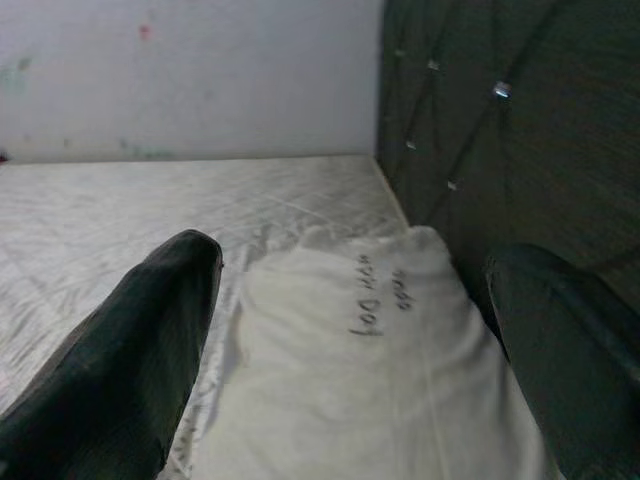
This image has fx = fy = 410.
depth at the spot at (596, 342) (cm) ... 7
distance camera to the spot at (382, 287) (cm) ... 45
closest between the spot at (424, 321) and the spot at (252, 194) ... spot at (424, 321)
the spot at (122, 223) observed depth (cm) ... 95
